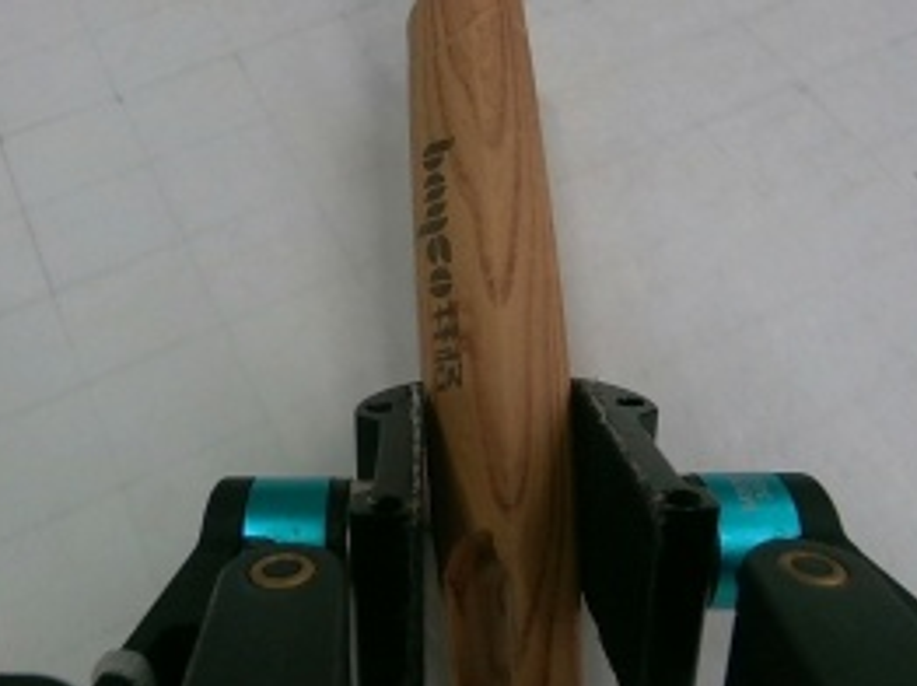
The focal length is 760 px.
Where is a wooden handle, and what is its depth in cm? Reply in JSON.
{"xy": [488, 309], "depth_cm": 9.3}
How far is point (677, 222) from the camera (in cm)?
13.3
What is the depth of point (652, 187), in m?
0.136
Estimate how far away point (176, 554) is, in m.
0.109
